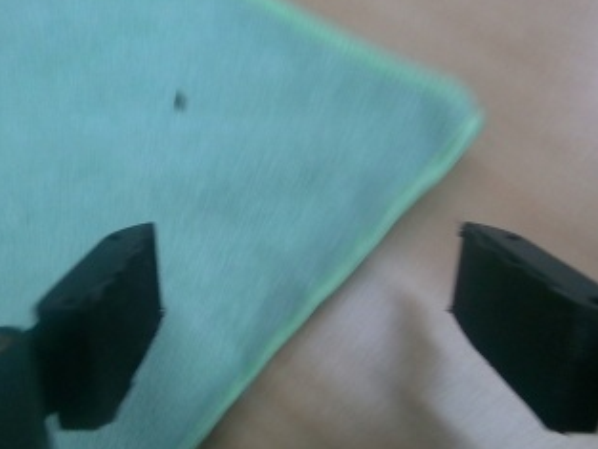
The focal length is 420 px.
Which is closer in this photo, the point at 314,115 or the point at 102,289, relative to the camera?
the point at 102,289

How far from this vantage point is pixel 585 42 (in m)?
0.174

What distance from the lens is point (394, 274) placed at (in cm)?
13.5

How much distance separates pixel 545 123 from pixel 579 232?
0.044 m

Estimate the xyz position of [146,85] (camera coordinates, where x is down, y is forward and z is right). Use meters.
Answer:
(-0.058, 0.167, -0.063)

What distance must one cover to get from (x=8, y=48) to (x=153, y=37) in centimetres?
6.7

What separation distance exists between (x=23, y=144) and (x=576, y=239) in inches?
7.94

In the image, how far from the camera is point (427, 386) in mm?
122

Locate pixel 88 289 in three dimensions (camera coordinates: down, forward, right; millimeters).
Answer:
(11, 66, -35)

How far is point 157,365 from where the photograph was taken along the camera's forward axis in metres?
0.123

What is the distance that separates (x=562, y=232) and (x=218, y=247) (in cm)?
11.3

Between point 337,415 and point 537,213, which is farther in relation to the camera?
point 537,213

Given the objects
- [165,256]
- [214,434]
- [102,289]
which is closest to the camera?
[102,289]

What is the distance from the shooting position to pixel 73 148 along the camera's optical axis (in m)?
0.154

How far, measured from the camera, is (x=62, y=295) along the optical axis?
0.065m

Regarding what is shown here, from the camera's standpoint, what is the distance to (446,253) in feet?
0.453

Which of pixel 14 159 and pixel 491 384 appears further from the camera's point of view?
pixel 14 159

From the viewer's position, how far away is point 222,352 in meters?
0.125

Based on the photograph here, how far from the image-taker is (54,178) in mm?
149

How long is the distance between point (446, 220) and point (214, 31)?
0.125 metres

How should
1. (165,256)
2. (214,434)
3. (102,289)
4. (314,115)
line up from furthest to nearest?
(314,115) → (165,256) → (214,434) → (102,289)

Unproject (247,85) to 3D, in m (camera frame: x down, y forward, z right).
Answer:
(-0.056, 0.167, -0.021)

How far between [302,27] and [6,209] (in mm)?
139
